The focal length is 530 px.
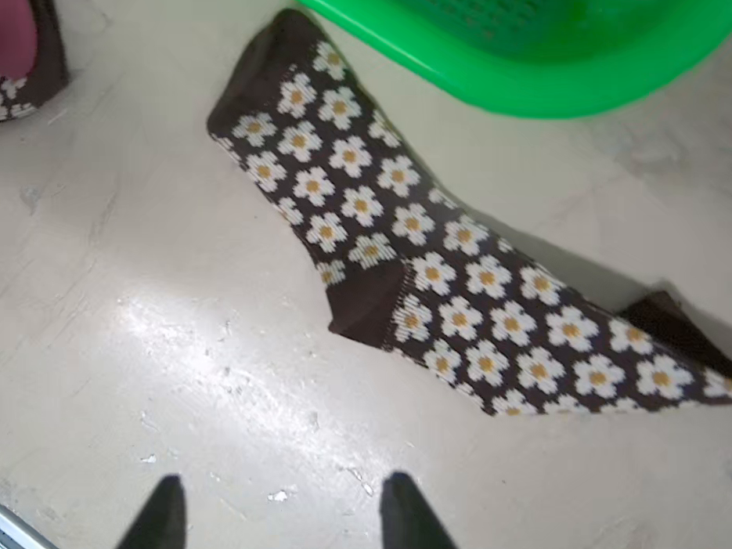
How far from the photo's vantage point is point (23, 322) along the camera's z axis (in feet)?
1.025

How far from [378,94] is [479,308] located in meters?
0.120

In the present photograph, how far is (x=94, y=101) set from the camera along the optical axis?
0.292 metres

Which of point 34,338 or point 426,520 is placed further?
point 34,338

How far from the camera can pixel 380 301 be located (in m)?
0.296

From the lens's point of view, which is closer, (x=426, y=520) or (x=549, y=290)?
(x=426, y=520)

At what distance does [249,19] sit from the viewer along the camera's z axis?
0.282m

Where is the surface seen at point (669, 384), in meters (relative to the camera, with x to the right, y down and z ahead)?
(0.142, 0.046, 0.287)

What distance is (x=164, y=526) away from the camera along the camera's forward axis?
0.086 meters

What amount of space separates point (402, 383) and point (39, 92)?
26.6 cm

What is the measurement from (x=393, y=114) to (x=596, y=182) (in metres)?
0.107

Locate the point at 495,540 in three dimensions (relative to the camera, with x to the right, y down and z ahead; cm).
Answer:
(6.6, 13.1, 31.6)

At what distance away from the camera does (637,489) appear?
12.15 inches

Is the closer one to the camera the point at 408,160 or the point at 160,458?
the point at 408,160

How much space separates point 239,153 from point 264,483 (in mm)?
180

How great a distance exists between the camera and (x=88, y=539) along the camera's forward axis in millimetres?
329

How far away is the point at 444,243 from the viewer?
295 millimetres

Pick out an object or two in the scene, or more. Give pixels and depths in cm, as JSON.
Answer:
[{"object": "green plastic basket", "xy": [599, 95], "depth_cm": 19.2}]
